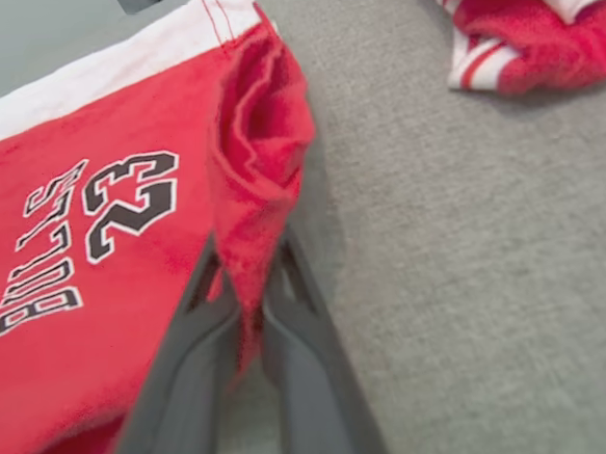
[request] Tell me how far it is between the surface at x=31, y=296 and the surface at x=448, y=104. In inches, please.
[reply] 5.1 in.
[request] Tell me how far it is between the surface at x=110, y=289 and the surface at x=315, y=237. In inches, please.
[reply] 2.2 in.
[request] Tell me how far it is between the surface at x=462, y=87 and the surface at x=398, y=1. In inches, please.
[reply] 2.5 in.
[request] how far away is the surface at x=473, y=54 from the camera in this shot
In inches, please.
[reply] 5.8 in.
